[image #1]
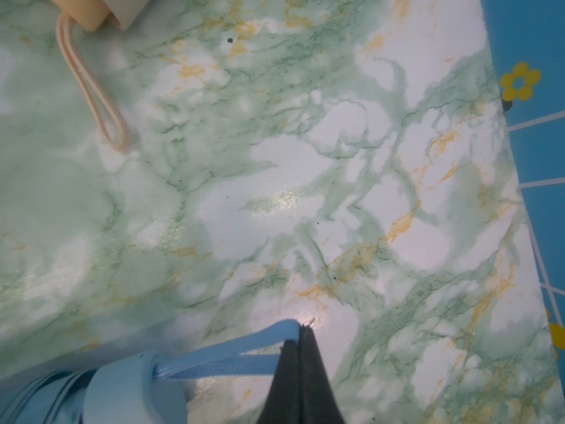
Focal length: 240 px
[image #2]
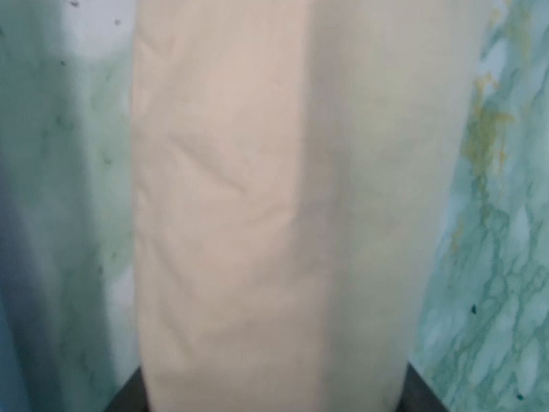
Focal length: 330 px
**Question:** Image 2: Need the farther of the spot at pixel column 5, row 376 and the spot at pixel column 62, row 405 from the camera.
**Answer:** The spot at pixel column 62, row 405.

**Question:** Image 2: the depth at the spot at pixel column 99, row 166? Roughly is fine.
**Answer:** About 3in.

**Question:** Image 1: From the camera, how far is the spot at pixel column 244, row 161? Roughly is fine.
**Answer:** About 6in.

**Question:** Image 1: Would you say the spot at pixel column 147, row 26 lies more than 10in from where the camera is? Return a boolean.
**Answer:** False

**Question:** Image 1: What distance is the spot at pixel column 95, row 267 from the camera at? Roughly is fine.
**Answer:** About 5in.

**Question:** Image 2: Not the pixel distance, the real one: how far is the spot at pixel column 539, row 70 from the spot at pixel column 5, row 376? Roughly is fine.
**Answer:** About 7in.

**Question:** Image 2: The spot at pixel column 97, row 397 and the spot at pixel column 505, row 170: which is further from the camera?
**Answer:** The spot at pixel column 505, row 170.

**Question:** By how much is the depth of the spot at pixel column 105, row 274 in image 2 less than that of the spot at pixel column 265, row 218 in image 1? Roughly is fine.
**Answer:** 2in.

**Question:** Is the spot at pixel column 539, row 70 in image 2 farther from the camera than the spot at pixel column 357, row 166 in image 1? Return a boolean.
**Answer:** False

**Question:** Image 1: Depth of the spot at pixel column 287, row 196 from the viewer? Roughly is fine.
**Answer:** About 6in.

